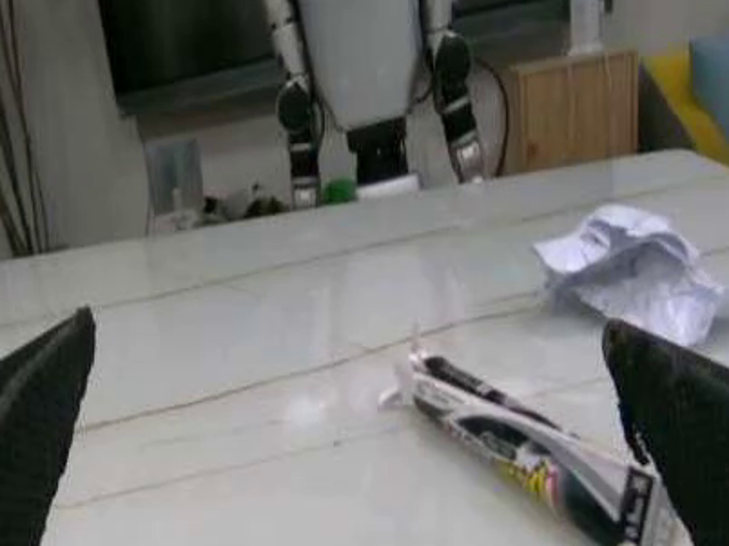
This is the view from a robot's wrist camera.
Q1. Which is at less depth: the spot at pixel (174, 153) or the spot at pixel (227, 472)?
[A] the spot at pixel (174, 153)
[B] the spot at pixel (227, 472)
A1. B

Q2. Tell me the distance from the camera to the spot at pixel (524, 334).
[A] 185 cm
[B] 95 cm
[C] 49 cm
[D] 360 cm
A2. C

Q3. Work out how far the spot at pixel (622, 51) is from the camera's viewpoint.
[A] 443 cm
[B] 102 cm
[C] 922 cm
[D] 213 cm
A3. D

